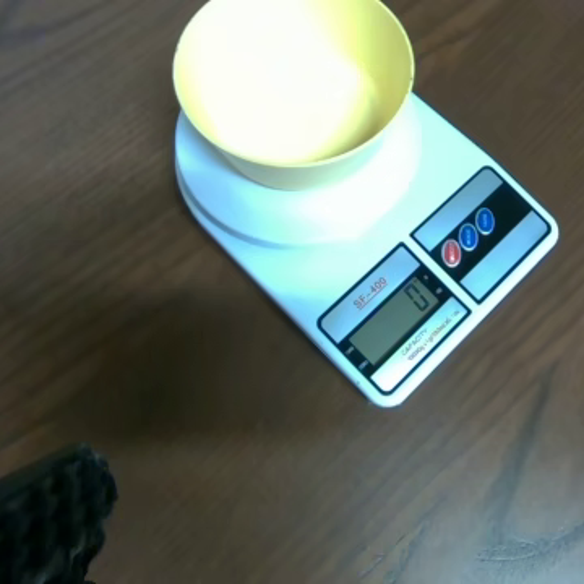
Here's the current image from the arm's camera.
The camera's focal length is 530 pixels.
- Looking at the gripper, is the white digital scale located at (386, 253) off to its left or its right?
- Right.
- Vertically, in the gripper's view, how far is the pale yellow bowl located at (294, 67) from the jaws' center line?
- Up by 2.2 inches.
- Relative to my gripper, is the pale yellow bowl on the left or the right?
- Left.
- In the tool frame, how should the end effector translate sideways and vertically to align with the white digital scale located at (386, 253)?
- Right by 0.6 inches, then down by 1.5 inches.
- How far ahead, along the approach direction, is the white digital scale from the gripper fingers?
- 8.0 inches.
